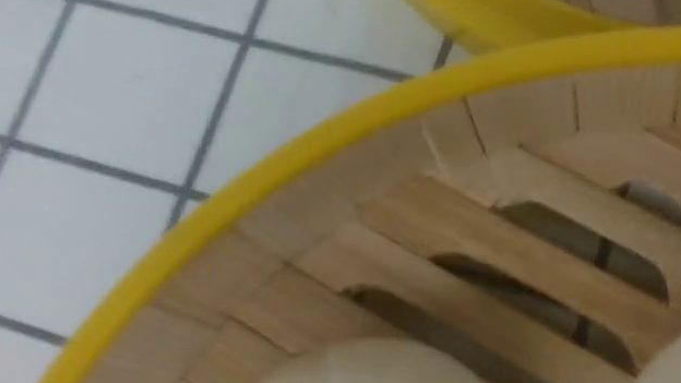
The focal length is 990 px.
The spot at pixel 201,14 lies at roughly twenty-five centimetres from the camera.
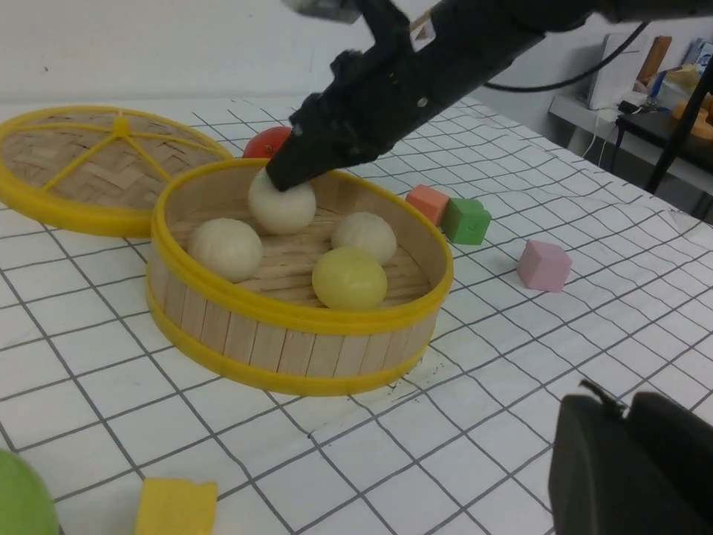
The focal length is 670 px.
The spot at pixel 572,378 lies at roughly fifty-four centimetres from the camera.
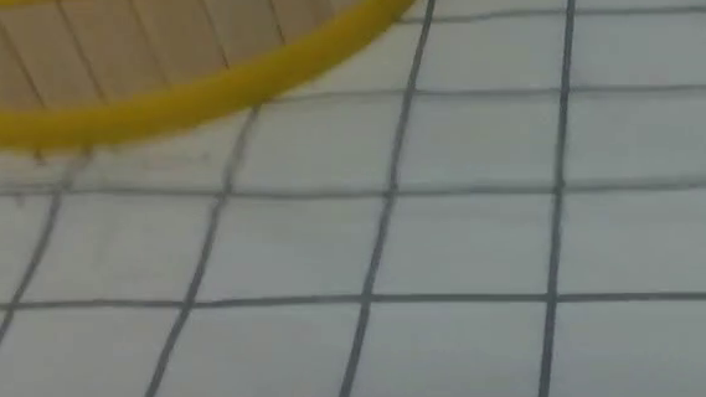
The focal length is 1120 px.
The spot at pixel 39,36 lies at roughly thirty-three centimetres from the camera.
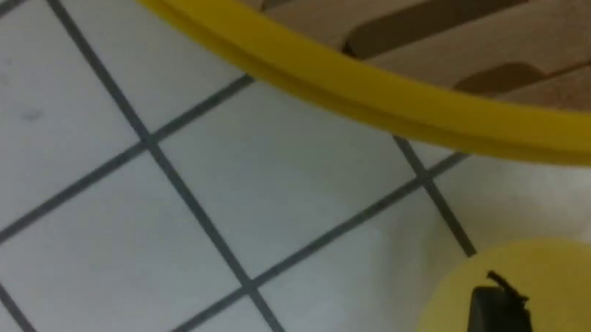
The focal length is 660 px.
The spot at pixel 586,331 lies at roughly twelve centimetres from the camera.
